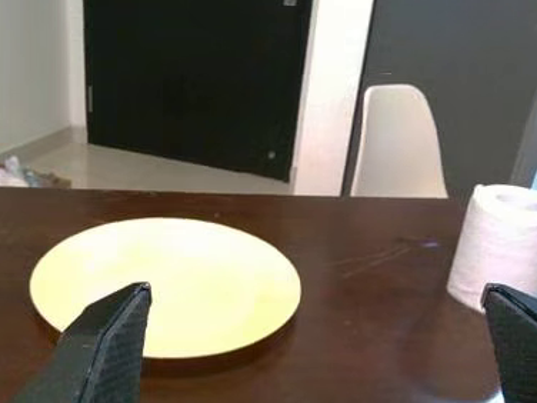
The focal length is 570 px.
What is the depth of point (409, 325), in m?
0.47
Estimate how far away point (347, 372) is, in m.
0.41
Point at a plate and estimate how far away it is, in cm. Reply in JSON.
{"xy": [227, 290], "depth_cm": 48.4}
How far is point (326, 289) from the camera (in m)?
0.51
